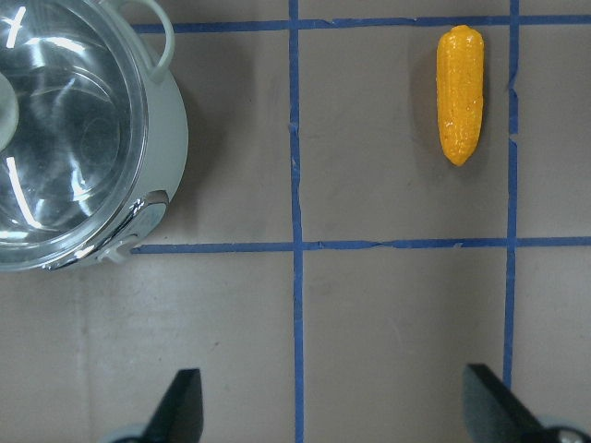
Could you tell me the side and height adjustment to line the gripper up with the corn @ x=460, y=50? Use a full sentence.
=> You point straight at the corn after moving 5.7 in to the right and 7.7 in up.
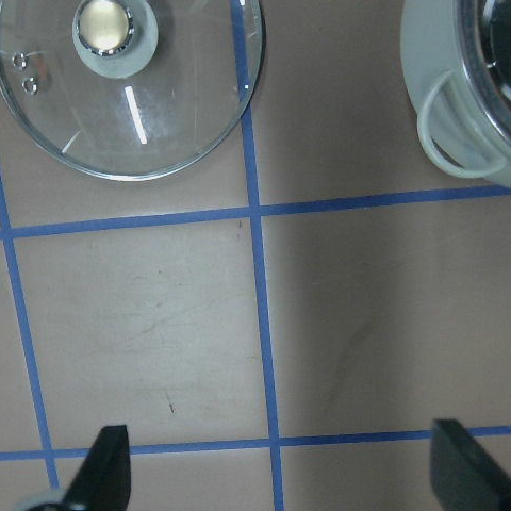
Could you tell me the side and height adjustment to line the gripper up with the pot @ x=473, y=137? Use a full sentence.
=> You point straight at the pot after moving 5.7 in to the right and 4.6 in up.
